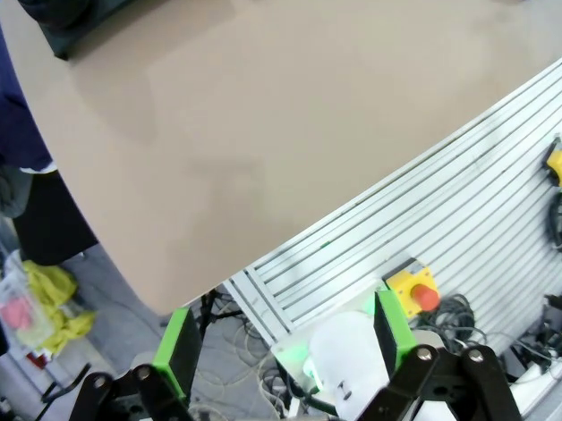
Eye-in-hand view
greater camera distance (the stand @ column 92, row 24, point column 96, row 306) - Point column 96, row 306.
depth at point column 270, row 143 - 38.4 centimetres.
depth separation point column 303, row 29 to point column 151, row 349 - 99.5 centimetres.
which farther point column 149, row 62 or point column 339, row 298 - Point column 339, row 298.
distance between the stand @ column 92, row 24 and point column 339, row 298 - 57.0 centimetres.
